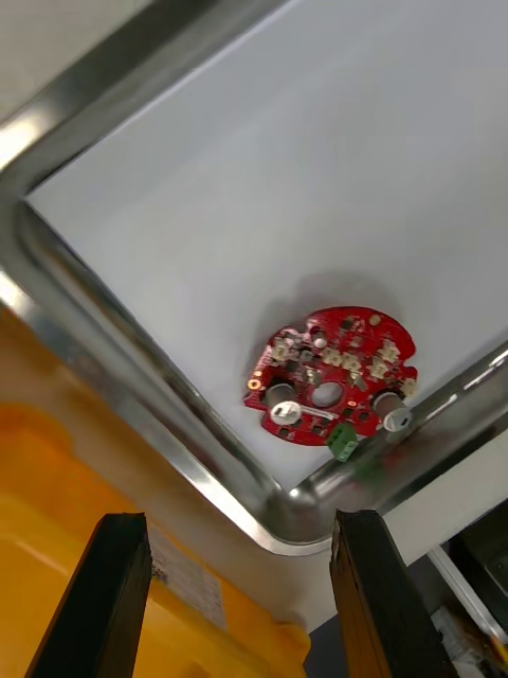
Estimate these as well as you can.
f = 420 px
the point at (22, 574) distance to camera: 0.241 meters
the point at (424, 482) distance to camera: 0.233 meters
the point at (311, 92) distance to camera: 0.179 meters
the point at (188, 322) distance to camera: 0.205 meters
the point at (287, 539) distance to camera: 0.237 meters
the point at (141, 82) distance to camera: 0.150 meters
